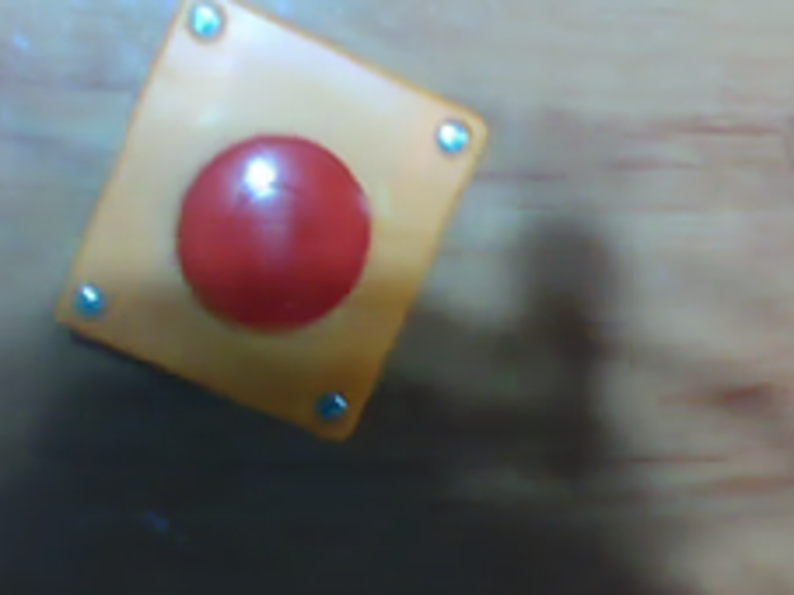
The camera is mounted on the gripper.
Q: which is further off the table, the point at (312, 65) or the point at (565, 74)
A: the point at (312, 65)
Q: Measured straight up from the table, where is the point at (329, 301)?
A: approximately 8.0 cm
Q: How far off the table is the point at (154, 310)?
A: approximately 6.4 cm
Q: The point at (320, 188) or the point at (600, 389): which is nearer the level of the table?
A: the point at (600, 389)
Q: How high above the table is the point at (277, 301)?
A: approximately 8.2 cm
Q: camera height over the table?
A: approximately 40.3 cm
